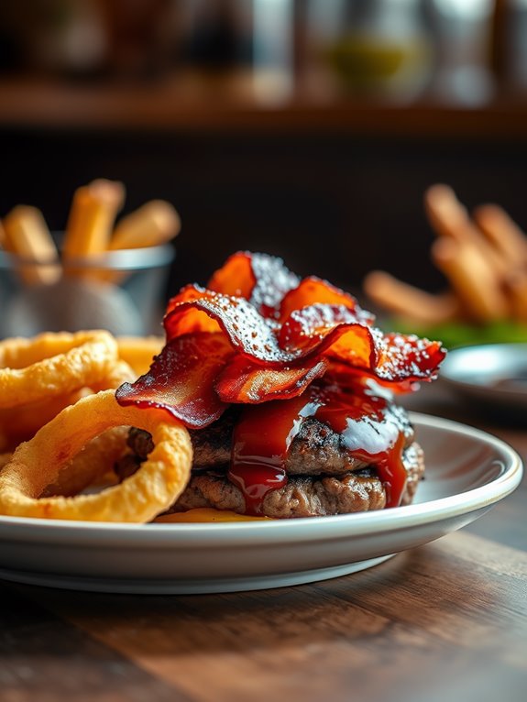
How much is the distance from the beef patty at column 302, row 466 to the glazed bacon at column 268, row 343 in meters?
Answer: 0.046 m
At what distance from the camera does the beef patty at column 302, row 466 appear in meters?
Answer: 0.532 m
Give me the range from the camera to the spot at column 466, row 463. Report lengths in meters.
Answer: 0.617 m
